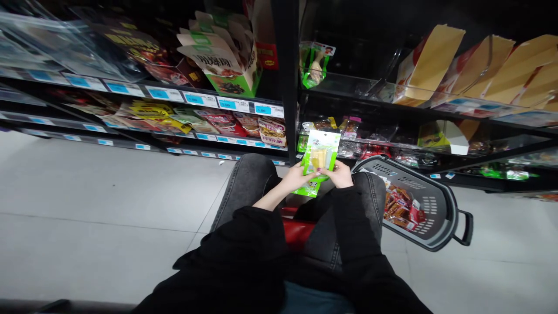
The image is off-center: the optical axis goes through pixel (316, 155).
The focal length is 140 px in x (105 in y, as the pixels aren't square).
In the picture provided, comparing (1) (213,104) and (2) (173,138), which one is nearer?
(1) (213,104)

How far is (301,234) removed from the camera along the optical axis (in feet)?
1.33

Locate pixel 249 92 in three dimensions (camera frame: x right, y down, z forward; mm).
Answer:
(-169, -209, 351)

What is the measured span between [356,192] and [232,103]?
0.45m

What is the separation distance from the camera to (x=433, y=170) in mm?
953

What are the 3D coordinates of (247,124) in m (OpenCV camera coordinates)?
(-0.250, -0.150, 0.511)

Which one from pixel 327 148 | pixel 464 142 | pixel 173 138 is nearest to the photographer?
pixel 327 148

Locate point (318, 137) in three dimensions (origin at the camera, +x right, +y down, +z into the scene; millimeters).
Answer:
(7, -63, 367)

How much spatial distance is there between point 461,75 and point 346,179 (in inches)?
18.00

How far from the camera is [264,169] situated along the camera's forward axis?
39.5 centimetres

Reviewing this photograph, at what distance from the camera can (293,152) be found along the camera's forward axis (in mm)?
657

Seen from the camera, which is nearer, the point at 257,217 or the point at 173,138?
the point at 257,217

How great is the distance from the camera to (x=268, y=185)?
38.0 centimetres

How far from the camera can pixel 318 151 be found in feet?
1.21

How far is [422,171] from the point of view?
0.97 meters

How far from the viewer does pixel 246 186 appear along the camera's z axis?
350 mm

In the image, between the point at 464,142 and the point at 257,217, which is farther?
the point at 464,142

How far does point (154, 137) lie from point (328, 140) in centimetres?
107.3

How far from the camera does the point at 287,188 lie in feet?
1.09

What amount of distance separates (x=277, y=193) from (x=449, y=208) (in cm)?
78.9

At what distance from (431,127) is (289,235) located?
2.665 ft

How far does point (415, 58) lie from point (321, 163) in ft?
1.38

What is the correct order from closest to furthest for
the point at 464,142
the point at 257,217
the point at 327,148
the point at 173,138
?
the point at 257,217
the point at 327,148
the point at 464,142
the point at 173,138
